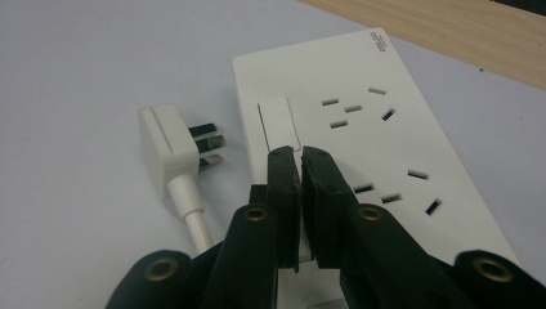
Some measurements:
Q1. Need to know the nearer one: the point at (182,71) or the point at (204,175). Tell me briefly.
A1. The point at (204,175), by the look of it.

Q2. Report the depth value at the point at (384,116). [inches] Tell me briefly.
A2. Close to 5 inches.

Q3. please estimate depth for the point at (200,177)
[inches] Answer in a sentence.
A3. I'd estimate 6 inches.

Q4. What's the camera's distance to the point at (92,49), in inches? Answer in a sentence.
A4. I'd estimate 8 inches.

